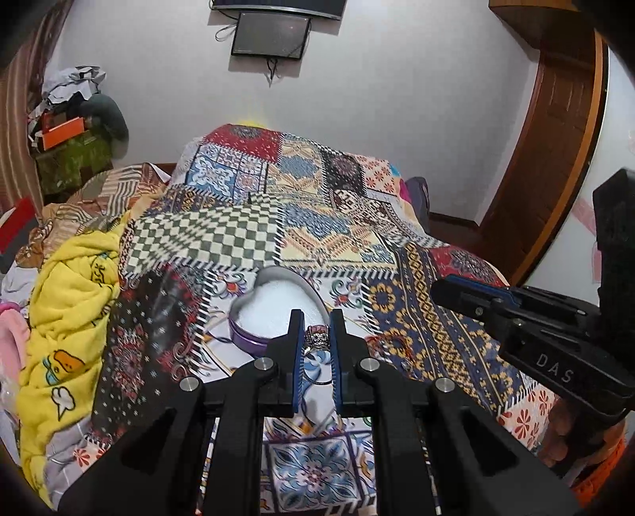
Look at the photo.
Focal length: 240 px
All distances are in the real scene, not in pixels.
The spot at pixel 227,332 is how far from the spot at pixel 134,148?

1670 mm.

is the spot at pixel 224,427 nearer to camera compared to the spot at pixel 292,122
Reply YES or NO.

YES.

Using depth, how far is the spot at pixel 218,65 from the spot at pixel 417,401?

1575 mm.

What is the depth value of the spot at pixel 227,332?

226 mm.

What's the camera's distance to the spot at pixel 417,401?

64 mm.

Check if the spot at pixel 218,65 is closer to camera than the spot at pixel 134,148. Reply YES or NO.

YES.

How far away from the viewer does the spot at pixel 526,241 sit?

1419 mm.

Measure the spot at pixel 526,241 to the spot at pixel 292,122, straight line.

1950 mm.

